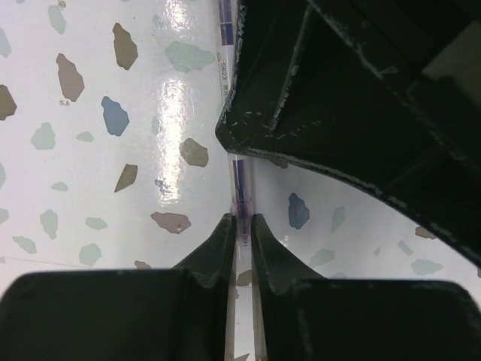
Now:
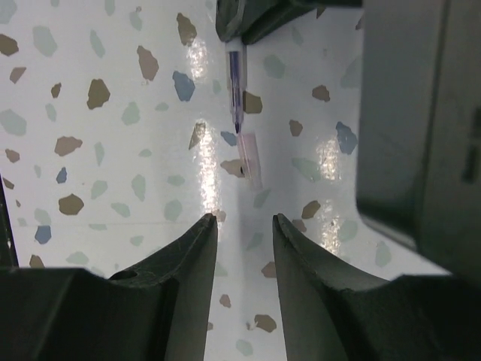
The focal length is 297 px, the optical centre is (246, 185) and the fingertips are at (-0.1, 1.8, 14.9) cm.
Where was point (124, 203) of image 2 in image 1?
[29, 238]
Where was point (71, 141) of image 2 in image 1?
out of view
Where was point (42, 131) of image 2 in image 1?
out of view
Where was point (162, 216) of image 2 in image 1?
[76, 258]
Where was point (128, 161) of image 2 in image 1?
[38, 192]
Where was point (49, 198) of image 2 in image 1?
out of view
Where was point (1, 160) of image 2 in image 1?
out of view
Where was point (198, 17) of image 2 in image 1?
[141, 34]
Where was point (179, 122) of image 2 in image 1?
[106, 159]
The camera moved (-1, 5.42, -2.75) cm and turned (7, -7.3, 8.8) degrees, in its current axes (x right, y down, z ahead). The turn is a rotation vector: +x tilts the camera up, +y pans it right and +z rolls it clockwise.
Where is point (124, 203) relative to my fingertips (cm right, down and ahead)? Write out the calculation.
In image 1: (29, 238)
Lens distortion: small
Corrected for the turn = (29, 238) rotated by (-7, 7.3, -8.8) degrees = (89, 299)
Disparity in y = 299 - 203 = 96 px
Pixels from centre = 299 - 185 = 114 px
Depth = (focal length * move down - pixels from centre * move ahead) / disparity = (297 * 5.42 - 114 * (-2.75)) / 96 = (1609.74 - (-313.5)) / 96 = 1923.24 / 96 = 20.0 cm
Right of the camera = (x - centre x) * depth / focal length = (124 - 246) * 20.0 / 297 = -8.2 cm
Down from the camera = (y - centre y) * depth / focal length = (203 - 185) * 20.0 / 297 = 1.2 cm
Offset = (right, down, depth) - fingertips = (-8.2, 1.2, 20.0) - (-0.1, 1.8, 14.9) = (-8.1, -0.6, 5.1) cm
Between the fingers? no
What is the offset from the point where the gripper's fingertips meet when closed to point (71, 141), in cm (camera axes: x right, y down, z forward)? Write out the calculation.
In image 1: out of view, so can't triangulate
Estimated depth: about 19.5 cm
Right of the camera: about -11.7 cm
Down from the camera: about -2.9 cm
Offset = (right, down, depth) - fingertips = (-11.7, -2.9, 19.5) - (-0.1, 1.8, 14.9) = (-11.6, -4.7, 4.6) cm
Between the fingers? no
